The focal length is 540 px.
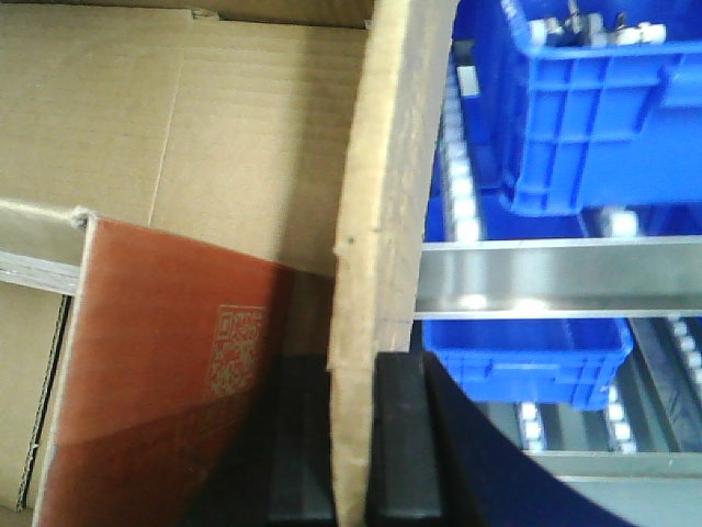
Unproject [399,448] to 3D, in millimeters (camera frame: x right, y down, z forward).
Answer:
(7, 30, 81)

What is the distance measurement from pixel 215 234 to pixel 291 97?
8.9 centimetres

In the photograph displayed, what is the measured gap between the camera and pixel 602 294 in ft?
1.710

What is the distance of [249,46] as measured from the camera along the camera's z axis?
0.318m

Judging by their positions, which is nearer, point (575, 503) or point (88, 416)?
point (575, 503)

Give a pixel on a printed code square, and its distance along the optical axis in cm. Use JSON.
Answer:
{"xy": [236, 351], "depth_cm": 16.6}

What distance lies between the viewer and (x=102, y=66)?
0.331m

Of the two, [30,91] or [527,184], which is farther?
[527,184]

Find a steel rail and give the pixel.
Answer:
(548, 276)

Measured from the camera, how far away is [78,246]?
0.124m

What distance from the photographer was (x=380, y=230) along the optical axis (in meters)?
0.086

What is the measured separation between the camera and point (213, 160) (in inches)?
11.90

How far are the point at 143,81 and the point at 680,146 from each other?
441mm

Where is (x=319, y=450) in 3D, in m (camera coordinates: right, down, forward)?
(-0.005, 0.031, 0.082)

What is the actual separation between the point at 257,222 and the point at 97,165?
4.13 inches

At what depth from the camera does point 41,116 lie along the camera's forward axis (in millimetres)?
327

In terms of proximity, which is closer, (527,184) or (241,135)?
(241,135)

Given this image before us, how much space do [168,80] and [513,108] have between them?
315 millimetres

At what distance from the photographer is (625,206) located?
1.783 feet
